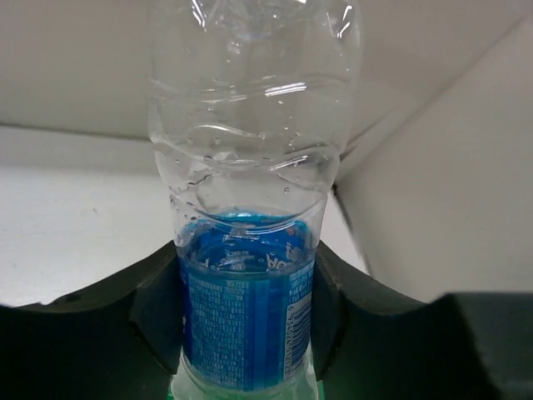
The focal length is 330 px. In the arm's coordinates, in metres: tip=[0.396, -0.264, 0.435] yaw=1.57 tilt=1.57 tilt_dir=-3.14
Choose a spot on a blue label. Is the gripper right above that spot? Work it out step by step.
Blue label: at (250, 250)
Spot straight below the gripper: (101, 385)
Gap right in the picture ≈ -0.013 m (measured parallel to the ground, though from here the point appears right of the landing spot)
Gap up in the picture ≈ -0.024 m (measured parallel to the ground, though from here the point appears above the landing spot)
Picture right, in the arm's axes = (cos(yaw), sin(yaw)) = (cos(1.57), sin(1.57)) = (0.001, 1.000)
Picture up, in the arm's axes = (-sin(yaw), cos(yaw)) = (-1.000, 0.001)
Move = gap right × picture right + gap up × picture up = -0.013 × (0.001, 1.000) + (-0.024) × (-1.000, 0.001) = (0.024, -0.013) m
New position = tip + move = (0.396, -0.264) + (0.024, -0.013) = (0.420, -0.277) m
Distance to move = √(0.024² + (-0.013)²) = 0.027 m
Lined up (within 0.02 m)? 0.027 ≥ 0.02, so no
